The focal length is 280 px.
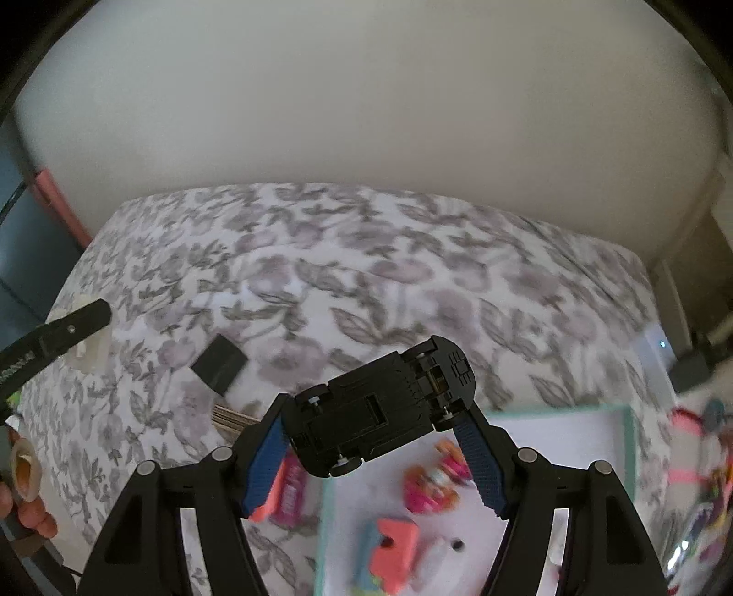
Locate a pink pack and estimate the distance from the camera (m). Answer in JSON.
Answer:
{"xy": [291, 498], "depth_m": 0.197}

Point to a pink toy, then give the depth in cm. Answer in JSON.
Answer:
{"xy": [435, 482], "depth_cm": 17.4}

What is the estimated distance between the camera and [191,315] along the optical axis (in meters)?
0.307

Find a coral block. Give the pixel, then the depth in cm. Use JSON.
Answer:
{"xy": [396, 546], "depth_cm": 16.3}

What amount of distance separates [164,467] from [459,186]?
540 millimetres

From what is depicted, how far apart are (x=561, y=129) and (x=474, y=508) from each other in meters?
0.461

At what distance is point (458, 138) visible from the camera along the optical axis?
12.71 inches

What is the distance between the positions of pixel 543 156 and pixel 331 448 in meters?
0.436

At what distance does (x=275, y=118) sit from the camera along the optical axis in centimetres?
35.2

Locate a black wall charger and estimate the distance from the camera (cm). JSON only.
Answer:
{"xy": [220, 365], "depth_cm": 24.3}

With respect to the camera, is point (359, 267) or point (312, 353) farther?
point (359, 267)

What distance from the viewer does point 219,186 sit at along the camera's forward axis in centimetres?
45.6

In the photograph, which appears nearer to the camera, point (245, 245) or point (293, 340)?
point (293, 340)

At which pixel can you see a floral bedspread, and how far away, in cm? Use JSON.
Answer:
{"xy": [367, 275], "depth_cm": 29.6}

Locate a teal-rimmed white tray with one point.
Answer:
[630, 440]

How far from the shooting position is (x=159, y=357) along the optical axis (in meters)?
0.280

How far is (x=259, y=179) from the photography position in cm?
45.5

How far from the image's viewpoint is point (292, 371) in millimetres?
264

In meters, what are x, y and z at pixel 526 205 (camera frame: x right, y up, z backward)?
(0.243, 0.184, -0.368)

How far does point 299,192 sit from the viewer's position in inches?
15.94

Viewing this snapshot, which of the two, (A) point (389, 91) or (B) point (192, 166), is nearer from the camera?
(A) point (389, 91)

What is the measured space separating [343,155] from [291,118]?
11.1cm

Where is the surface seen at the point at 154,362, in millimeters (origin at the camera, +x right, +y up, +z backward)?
(-274, -50, -277)
